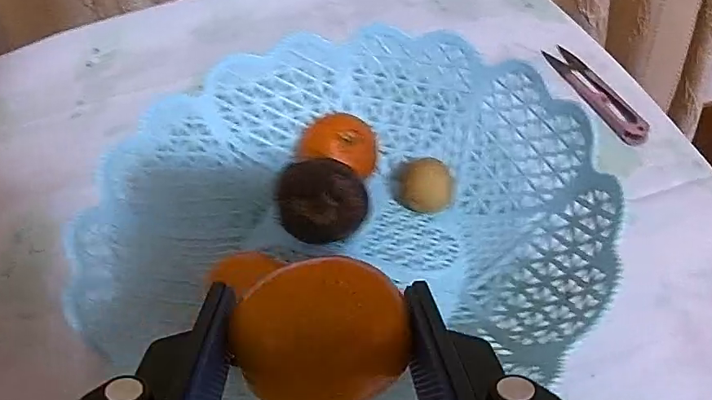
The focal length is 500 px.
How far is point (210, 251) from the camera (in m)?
0.228
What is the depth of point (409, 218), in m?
0.227
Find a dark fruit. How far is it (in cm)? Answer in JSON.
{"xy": [322, 200], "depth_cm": 20.7}
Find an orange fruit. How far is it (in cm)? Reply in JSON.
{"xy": [322, 329], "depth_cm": 9.7}
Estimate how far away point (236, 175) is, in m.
0.252
